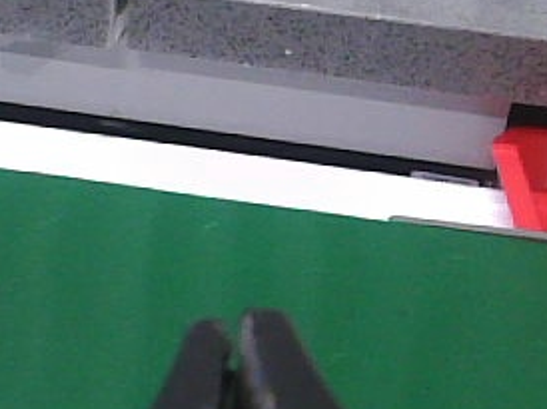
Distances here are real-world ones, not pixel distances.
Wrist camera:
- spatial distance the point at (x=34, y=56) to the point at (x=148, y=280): 268 millimeters
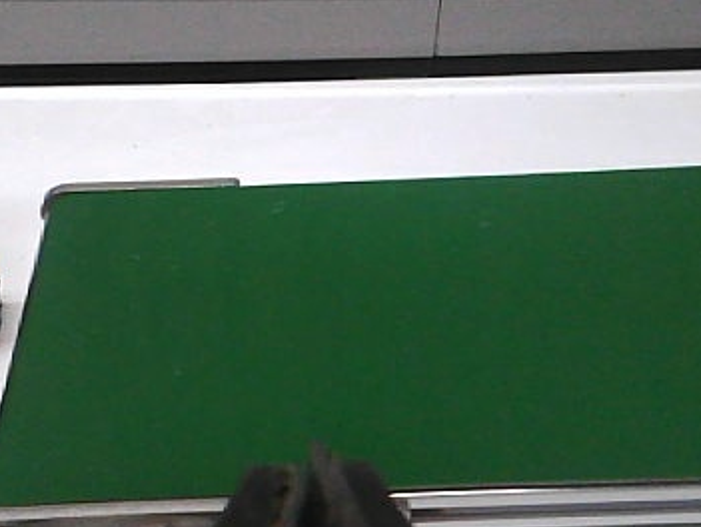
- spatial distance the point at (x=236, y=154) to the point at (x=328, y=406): 247 millimeters
